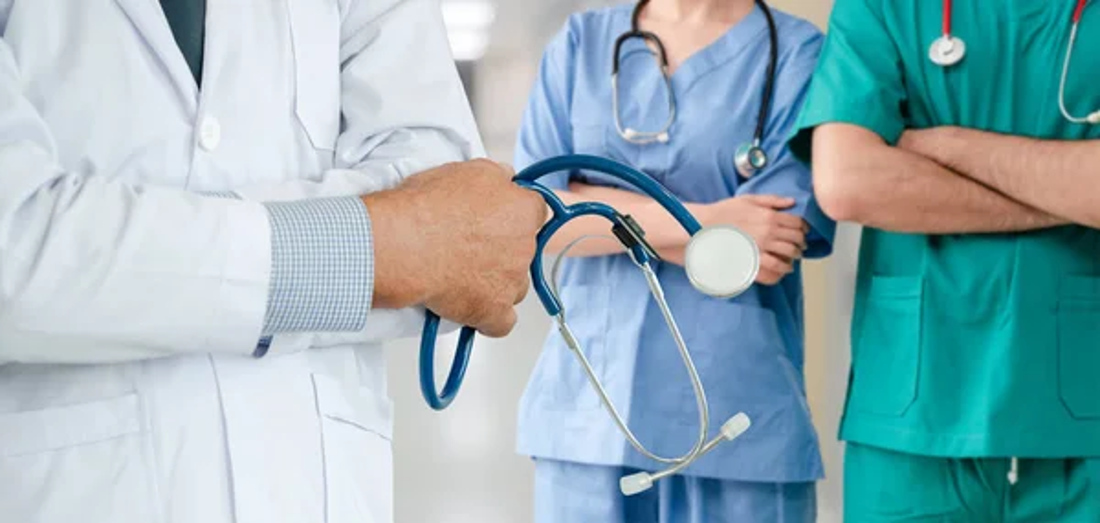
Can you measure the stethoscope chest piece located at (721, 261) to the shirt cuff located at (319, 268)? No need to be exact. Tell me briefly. Best guess: 1 ft.
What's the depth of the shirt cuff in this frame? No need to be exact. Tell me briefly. Roughly 4 ft.
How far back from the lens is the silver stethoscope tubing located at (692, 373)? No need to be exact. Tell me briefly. 4 ft, roughly.
